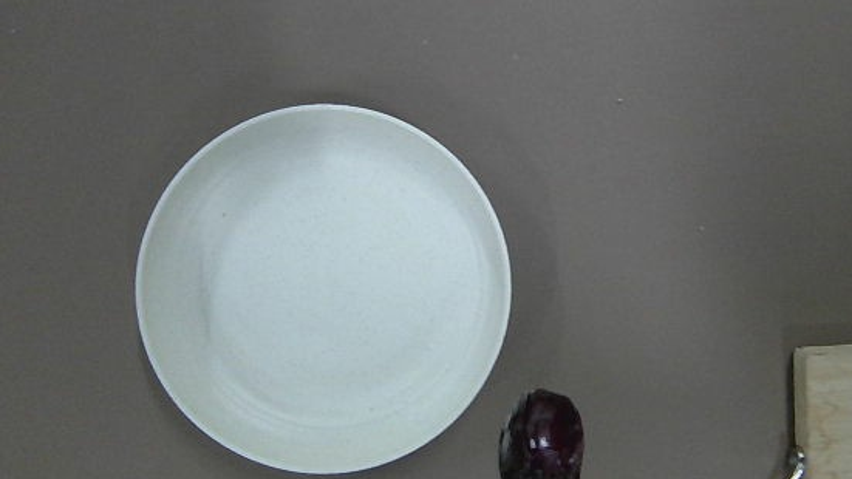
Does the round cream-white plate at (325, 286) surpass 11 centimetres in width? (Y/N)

Y

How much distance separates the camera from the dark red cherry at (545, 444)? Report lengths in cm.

18.4

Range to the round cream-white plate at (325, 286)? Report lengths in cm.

40.8

